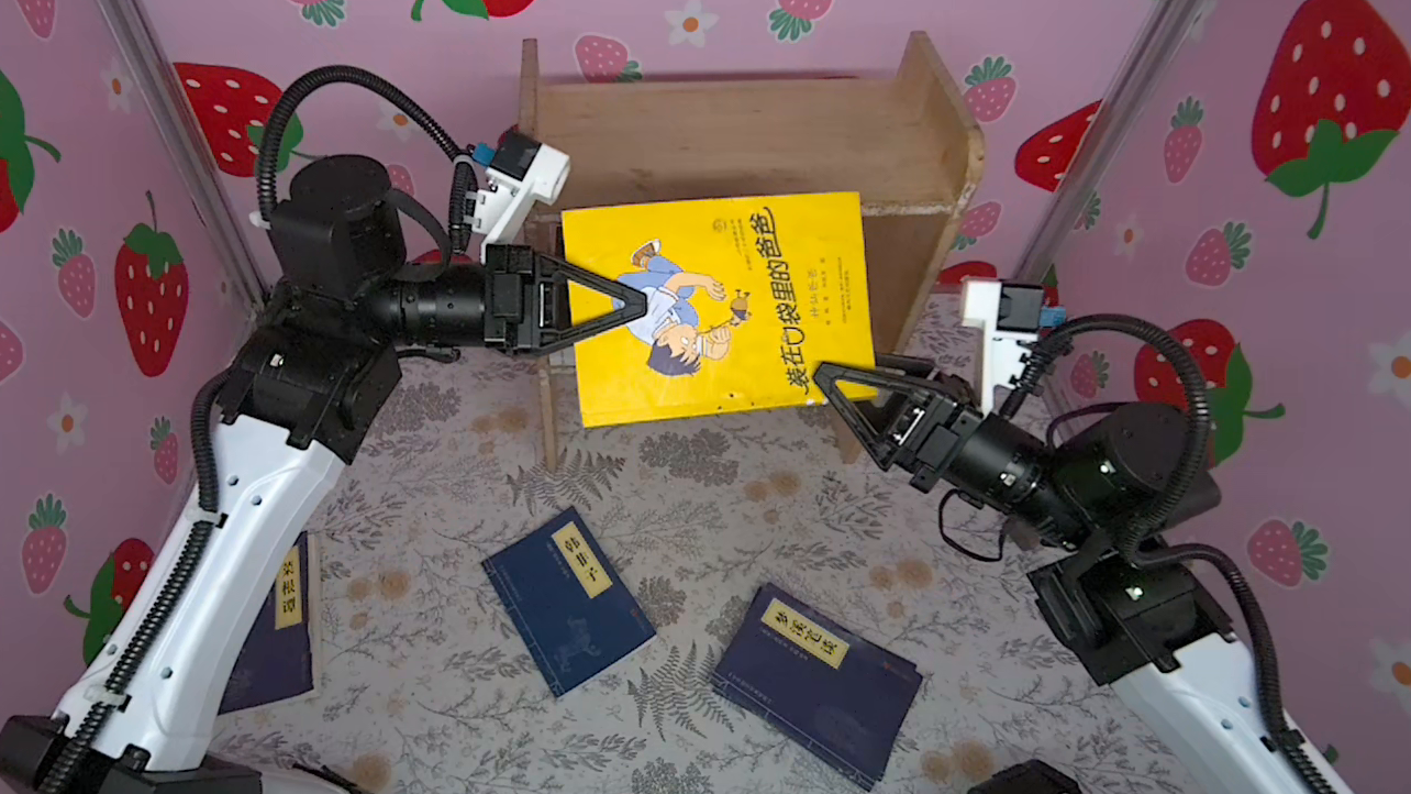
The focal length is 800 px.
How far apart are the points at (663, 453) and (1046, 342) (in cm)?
59.0
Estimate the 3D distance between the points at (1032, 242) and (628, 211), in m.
0.92
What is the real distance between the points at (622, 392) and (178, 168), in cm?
82.6
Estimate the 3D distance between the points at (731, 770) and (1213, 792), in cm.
44.4
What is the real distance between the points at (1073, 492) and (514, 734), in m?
0.59
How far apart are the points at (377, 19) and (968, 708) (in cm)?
102.4
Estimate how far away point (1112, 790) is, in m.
0.80
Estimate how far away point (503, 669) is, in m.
0.88
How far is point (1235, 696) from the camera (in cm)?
45.6
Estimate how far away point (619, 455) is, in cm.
105.7
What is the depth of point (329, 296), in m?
0.47
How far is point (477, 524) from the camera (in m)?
0.99
